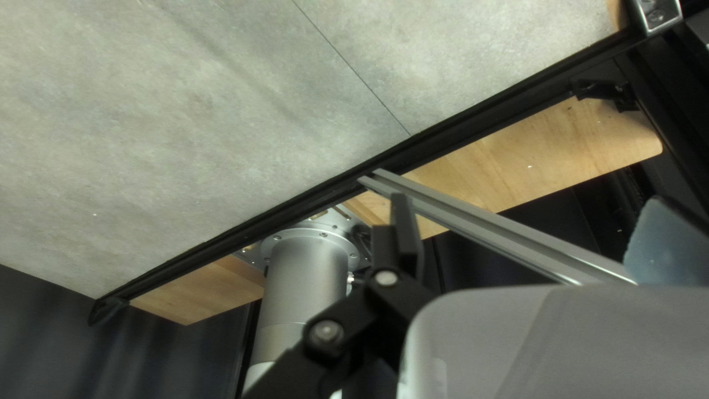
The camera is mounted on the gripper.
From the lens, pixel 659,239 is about 12.3 cm away.
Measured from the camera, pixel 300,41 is 28.6 cm away.
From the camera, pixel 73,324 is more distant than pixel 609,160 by 24.4 cm.
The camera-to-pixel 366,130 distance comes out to 34.8 cm.
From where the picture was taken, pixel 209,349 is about 78.0 cm away.
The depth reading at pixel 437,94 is 31.5 cm.
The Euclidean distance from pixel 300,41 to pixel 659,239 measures 24.6 cm.
